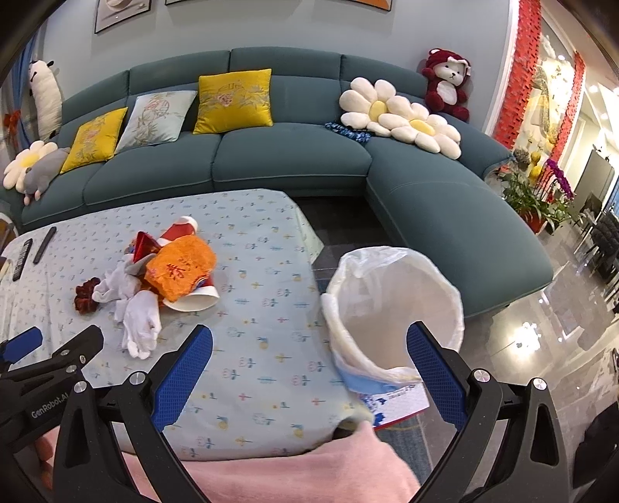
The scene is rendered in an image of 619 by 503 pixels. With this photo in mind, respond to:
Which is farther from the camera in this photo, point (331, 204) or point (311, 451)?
point (331, 204)

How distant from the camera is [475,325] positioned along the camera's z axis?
0.887m

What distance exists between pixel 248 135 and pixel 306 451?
118.2 cm

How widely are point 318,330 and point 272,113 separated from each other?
4.199ft

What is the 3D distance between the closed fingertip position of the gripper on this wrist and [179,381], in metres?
0.076

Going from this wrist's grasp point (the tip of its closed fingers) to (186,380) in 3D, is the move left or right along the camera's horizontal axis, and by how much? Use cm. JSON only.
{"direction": "left", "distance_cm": 5.3}

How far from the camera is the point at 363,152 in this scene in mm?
1021

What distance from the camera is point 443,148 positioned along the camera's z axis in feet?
3.644

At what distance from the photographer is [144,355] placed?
0.277 metres

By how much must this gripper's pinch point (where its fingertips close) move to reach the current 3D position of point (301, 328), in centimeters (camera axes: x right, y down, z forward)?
(-1.6, 6.7, 22.7)

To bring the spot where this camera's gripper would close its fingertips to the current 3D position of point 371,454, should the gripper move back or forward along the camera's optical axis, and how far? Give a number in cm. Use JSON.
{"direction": "forward", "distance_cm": 6.7}

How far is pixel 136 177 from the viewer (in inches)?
31.31

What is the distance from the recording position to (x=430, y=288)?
0.438 metres

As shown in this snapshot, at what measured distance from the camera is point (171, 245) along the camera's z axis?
0.352 metres

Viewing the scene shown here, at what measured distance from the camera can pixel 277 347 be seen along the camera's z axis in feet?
1.086

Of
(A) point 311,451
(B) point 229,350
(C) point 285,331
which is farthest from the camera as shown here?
(C) point 285,331

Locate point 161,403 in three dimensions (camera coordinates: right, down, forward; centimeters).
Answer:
(-5.2, 5.0, 6.1)

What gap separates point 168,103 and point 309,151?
856mm

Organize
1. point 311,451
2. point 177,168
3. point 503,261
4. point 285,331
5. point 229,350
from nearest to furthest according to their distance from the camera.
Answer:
point 311,451
point 229,350
point 285,331
point 503,261
point 177,168

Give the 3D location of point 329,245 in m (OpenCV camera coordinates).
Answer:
(0.087, -0.067, 1.137)

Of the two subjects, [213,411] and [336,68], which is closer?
[213,411]

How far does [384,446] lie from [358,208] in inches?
50.36

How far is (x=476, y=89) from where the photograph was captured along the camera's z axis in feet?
3.703

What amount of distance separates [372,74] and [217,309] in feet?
5.529

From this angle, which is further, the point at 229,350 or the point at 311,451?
the point at 229,350

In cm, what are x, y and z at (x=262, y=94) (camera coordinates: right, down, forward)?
(-26.4, -90.1, 105.9)

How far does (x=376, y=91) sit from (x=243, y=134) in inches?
35.59
